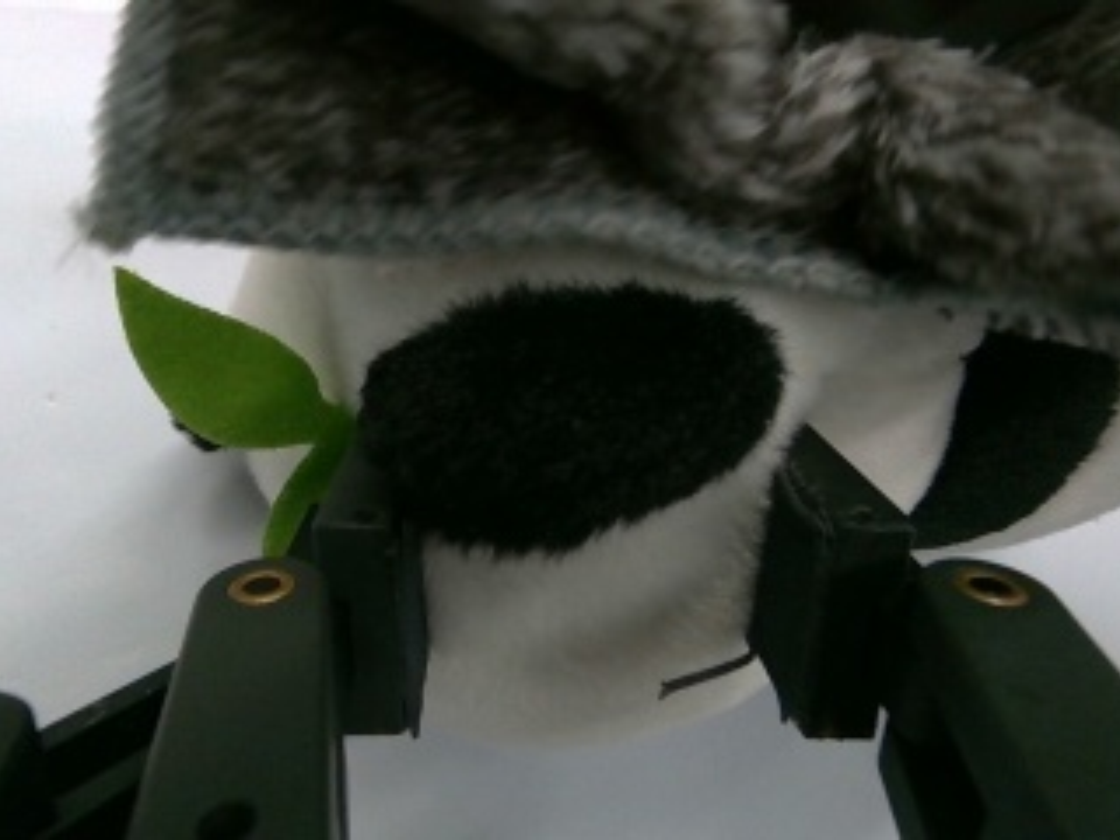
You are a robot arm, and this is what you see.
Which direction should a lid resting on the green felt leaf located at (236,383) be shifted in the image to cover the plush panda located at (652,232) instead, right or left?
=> right
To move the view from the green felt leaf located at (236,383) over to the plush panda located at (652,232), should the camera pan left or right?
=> right
